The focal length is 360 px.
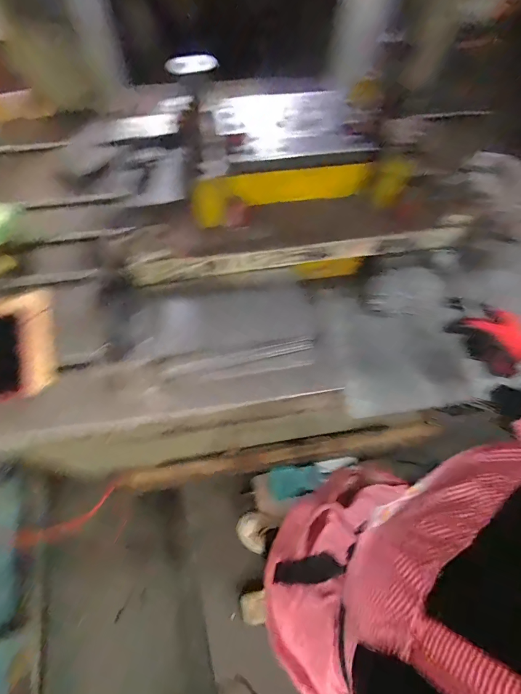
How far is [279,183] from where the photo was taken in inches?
24.04

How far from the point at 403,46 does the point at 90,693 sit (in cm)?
192.7

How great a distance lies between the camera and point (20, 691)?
3.501ft

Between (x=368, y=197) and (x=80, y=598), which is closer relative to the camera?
(x=368, y=197)

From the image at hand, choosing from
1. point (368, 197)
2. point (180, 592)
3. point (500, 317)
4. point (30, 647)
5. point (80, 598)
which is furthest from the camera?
point (180, 592)

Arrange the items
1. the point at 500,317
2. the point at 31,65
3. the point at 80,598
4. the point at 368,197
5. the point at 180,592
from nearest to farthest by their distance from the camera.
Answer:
the point at 500,317, the point at 368,197, the point at 31,65, the point at 80,598, the point at 180,592

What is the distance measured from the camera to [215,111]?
1.943ft

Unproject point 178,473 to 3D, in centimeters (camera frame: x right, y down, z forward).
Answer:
(-29.2, 45.3, 130.0)

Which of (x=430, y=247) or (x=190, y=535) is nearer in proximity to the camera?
(x=430, y=247)

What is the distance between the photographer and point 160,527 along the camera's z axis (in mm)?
1575

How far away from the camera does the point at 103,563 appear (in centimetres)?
143.6

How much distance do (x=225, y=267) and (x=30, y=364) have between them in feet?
1.240

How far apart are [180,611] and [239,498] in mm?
602

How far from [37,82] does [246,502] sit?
1459mm

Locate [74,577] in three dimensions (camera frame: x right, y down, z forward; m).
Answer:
(-0.700, 0.869, 1.367)

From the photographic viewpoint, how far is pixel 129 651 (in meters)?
1.342

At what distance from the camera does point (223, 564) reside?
5.199 feet

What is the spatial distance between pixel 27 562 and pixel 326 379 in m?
1.314

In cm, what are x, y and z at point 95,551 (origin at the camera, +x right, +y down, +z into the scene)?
(-65.4, 81.2, 143.9)

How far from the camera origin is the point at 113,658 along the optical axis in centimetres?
131.0

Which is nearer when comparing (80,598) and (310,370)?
(310,370)

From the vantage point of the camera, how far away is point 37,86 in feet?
3.367

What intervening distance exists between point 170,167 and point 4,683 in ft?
4.793
